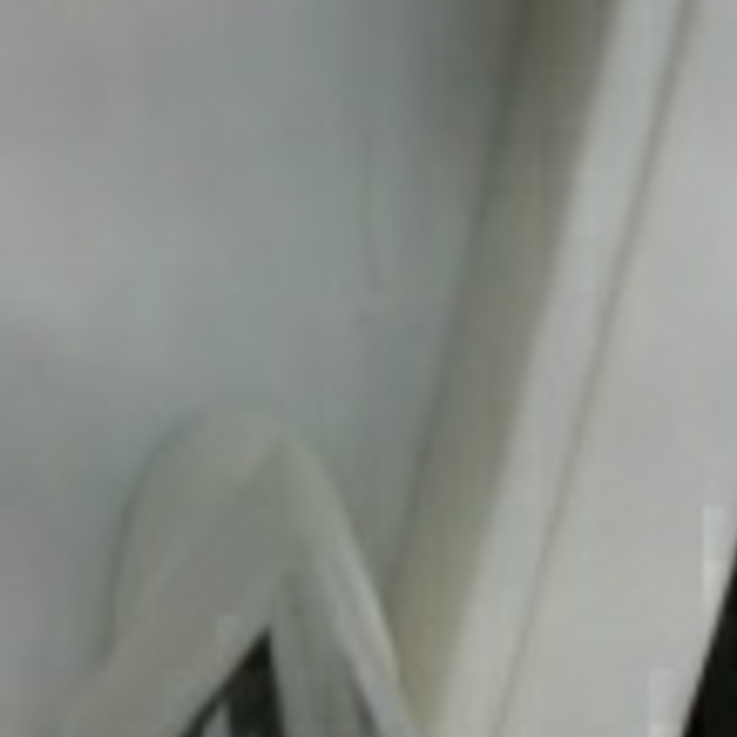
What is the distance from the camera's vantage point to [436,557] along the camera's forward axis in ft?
0.424

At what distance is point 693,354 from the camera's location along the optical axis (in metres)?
0.117

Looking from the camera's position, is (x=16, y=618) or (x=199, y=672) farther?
(x=16, y=618)

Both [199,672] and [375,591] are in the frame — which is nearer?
[199,672]

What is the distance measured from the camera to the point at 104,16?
12.7 cm

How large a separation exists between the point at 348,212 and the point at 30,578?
4.9 centimetres

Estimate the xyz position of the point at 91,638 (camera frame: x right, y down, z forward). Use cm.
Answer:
(-3.6, 2.0, 13.7)

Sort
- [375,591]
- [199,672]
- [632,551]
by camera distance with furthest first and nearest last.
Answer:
[375,591] > [632,551] > [199,672]

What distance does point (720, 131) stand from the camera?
0.376 ft

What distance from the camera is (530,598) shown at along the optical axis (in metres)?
0.118

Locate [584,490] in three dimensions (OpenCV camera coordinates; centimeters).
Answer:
(2.3, 0.7, 11.7)

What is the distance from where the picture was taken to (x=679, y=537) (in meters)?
0.120

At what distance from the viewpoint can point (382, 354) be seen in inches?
5.45

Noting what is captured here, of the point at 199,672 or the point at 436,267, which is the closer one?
the point at 199,672

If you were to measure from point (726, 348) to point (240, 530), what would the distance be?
0.053 m

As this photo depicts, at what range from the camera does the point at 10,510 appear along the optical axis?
0.133 m

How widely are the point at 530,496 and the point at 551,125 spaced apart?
0.024m

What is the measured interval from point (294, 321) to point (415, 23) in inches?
1.00

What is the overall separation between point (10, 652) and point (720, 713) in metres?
0.100

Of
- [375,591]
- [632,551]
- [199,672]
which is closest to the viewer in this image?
[199,672]

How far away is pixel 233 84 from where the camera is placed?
131 millimetres

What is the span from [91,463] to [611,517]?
0.209ft

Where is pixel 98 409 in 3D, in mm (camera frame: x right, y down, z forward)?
(-34, 3, 133)
